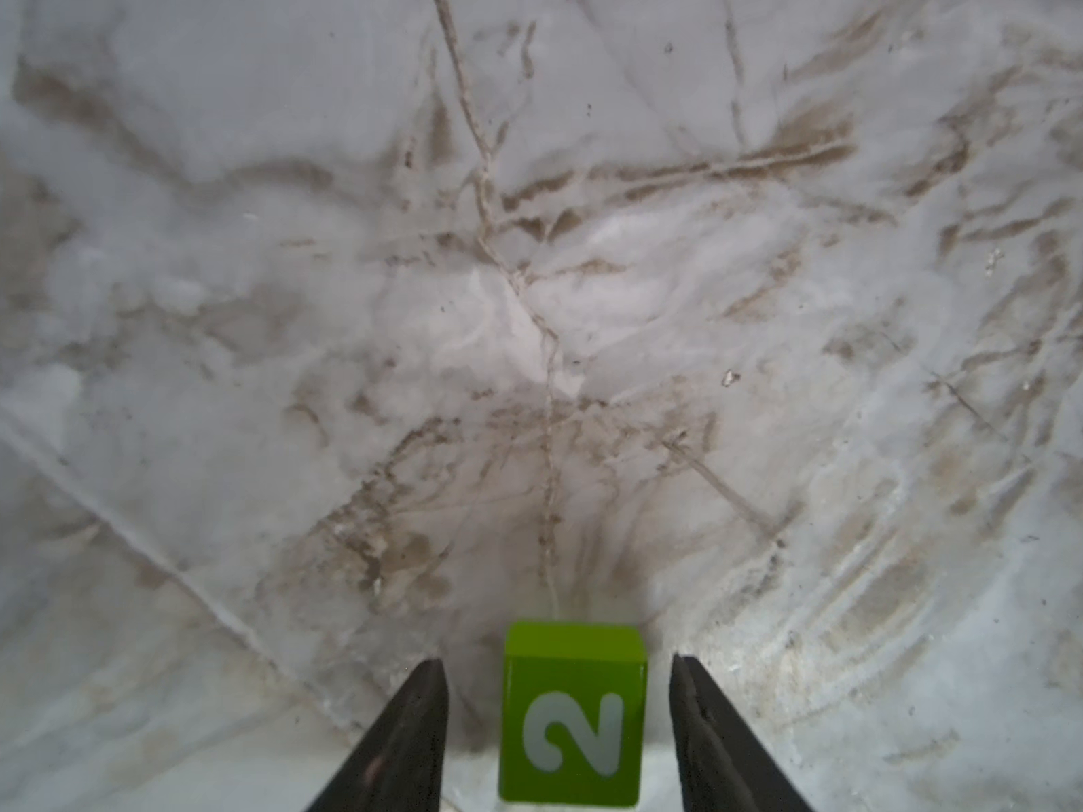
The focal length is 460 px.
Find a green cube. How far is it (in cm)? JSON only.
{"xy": [573, 669], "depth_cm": 9.4}
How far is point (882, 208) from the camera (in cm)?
10.3
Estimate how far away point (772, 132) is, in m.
0.102
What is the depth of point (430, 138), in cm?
10.1
